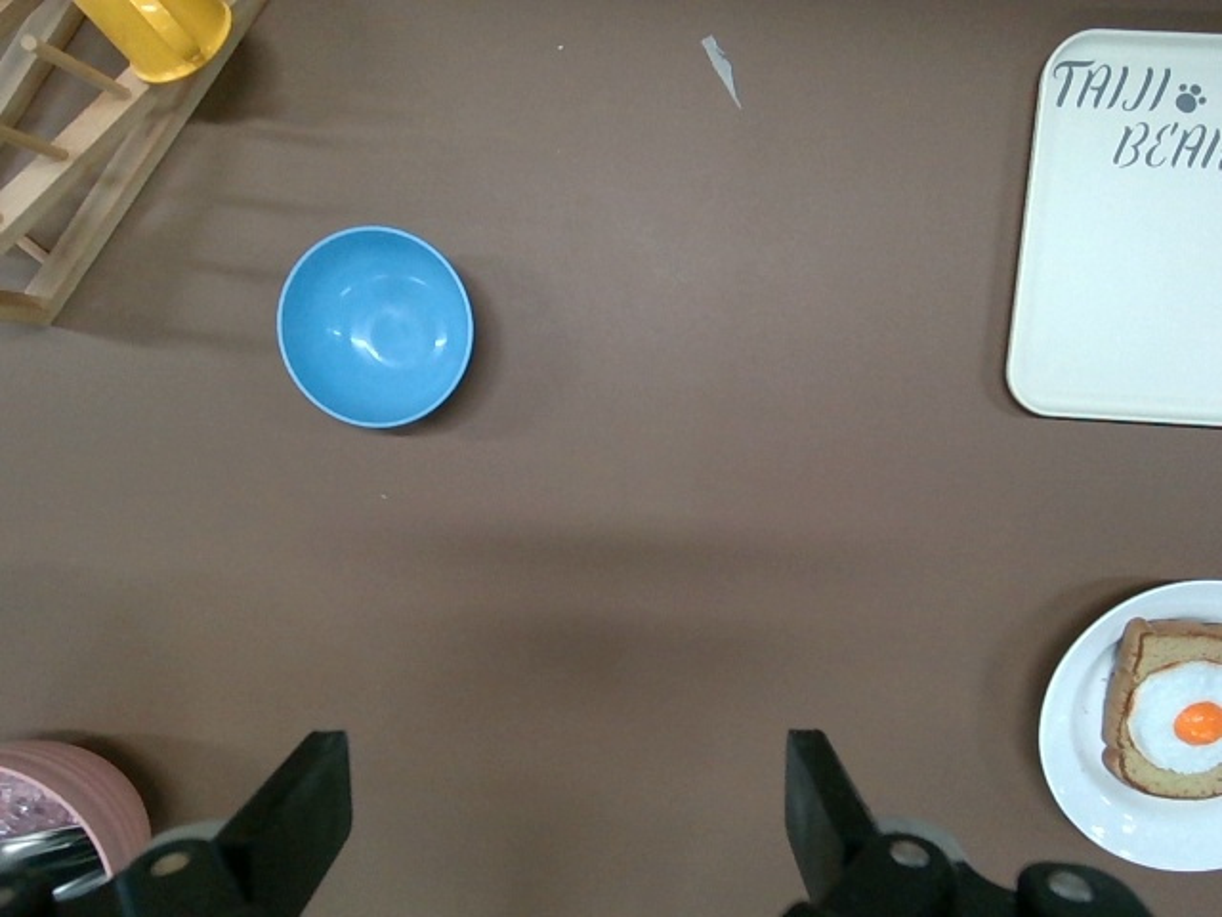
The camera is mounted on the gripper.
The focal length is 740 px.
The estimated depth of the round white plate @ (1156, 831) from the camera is 55.0 cm.
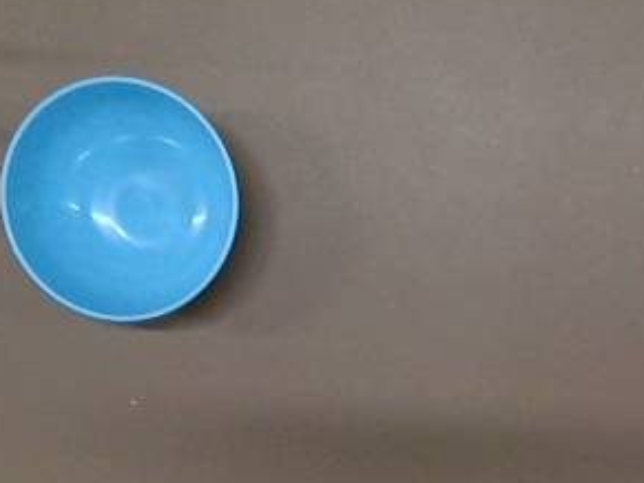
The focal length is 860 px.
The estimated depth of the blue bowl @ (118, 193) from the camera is 51.3 cm.
